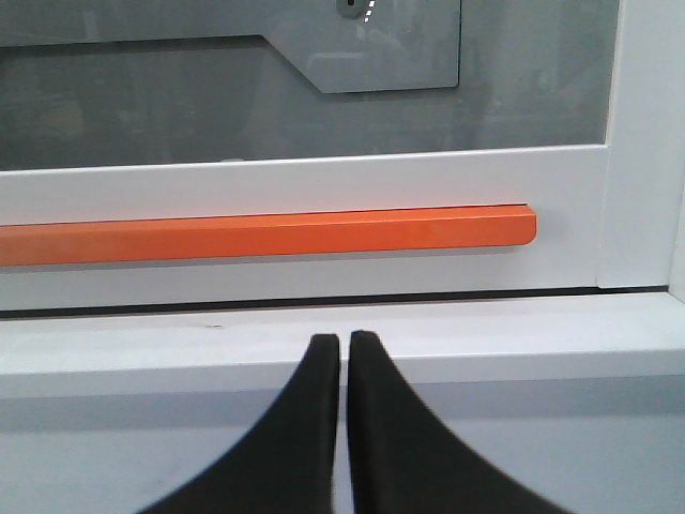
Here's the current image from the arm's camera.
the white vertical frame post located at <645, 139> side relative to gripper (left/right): Right
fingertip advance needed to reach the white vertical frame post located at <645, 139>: 24 cm
